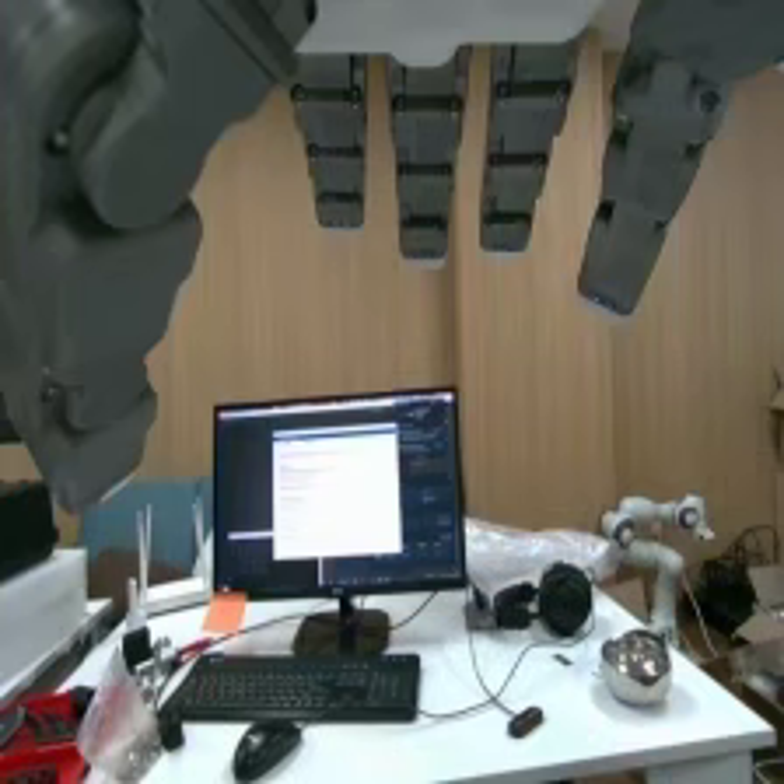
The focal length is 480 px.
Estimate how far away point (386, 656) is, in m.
0.92
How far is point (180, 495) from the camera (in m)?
2.35
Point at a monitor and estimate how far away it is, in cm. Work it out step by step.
Location: (341, 498)
Edges: (215, 517), (459, 503)
Span in pixels = sqrt((459 - 215)**2 + (517 - 503)**2) = 244 px
Real span ~ 52.7 cm
Depth = focal length * real span / span in pixels = 480 * 52.7 / 244 = 103.7 cm
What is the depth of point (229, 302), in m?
2.69
